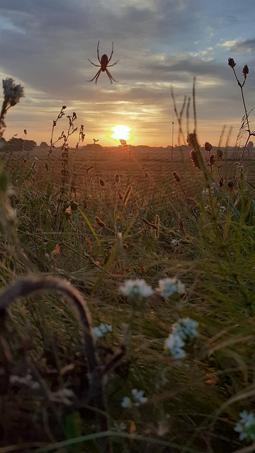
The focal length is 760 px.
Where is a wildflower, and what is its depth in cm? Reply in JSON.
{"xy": [136, 289], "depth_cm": 65.6}
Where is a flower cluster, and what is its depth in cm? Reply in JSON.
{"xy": [180, 336], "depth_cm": 64.7}
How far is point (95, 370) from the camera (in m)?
0.599
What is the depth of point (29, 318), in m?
0.781
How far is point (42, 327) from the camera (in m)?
0.766
